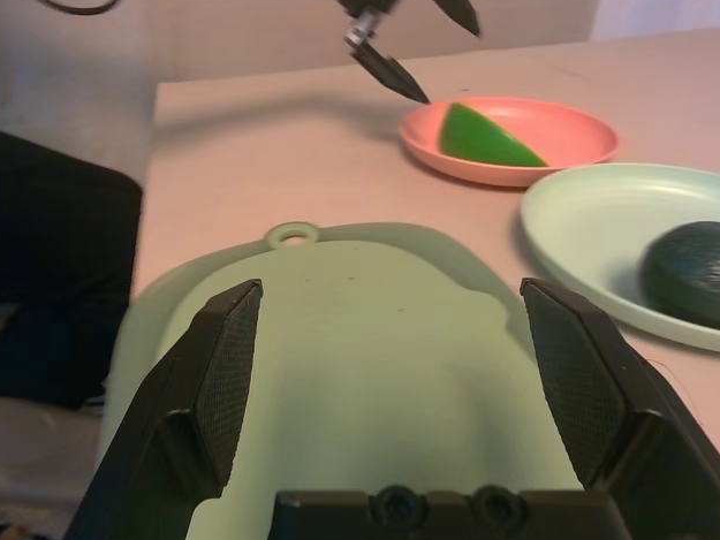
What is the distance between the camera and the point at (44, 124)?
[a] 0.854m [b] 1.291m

[a]

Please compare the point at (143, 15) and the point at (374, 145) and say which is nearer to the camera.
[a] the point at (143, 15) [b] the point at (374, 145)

[b]

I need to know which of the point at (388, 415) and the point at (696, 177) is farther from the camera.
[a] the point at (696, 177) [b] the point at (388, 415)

[a]

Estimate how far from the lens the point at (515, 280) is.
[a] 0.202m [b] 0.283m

[b]

